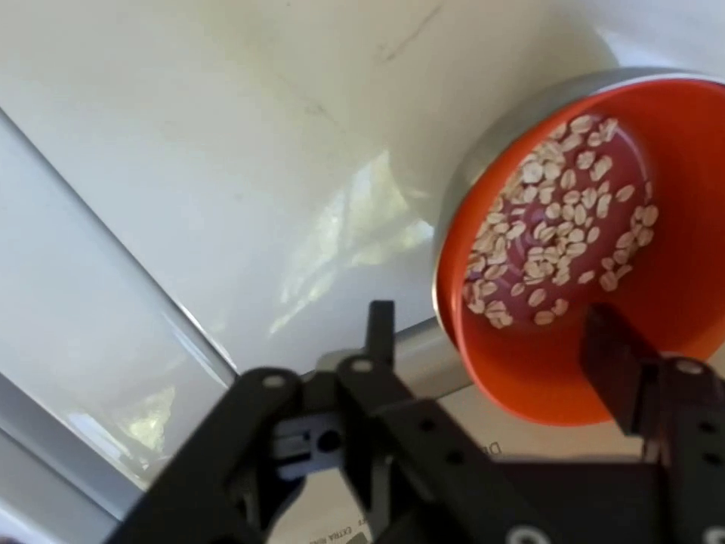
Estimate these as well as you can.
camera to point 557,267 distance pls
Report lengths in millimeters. Approx. 220 millimeters.
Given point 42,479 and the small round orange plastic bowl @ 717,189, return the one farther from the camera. Point 42,479.
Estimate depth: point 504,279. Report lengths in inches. Approx. 8.7 inches.
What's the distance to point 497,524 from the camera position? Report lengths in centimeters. Approx. 7.0 centimeters.
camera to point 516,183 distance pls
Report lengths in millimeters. Approx. 205 millimeters.
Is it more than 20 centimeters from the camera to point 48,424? Yes.
